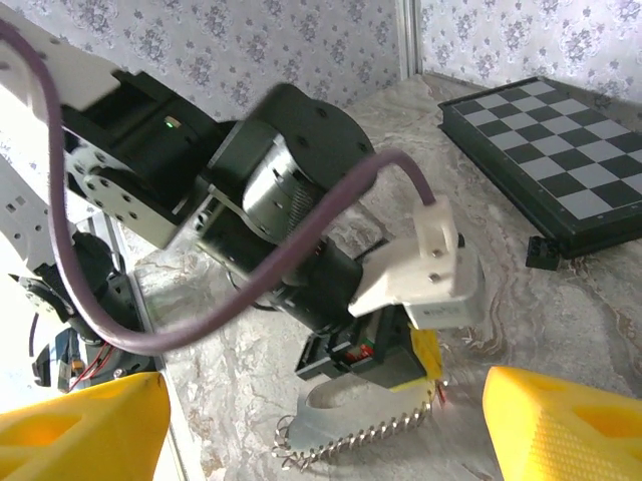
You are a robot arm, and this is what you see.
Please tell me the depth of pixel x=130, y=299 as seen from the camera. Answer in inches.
Its depth is about 20.9 inches.

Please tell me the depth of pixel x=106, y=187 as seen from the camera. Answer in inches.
Its depth is about 8.2 inches.

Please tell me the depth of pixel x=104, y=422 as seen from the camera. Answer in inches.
Its depth is about 2.7 inches.

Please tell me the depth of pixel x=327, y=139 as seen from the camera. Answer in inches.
Its depth is about 7.7 inches.

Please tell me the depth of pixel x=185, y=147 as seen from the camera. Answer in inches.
Its depth is about 9.0 inches.

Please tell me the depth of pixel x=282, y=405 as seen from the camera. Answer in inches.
Its depth is about 15.2 inches.

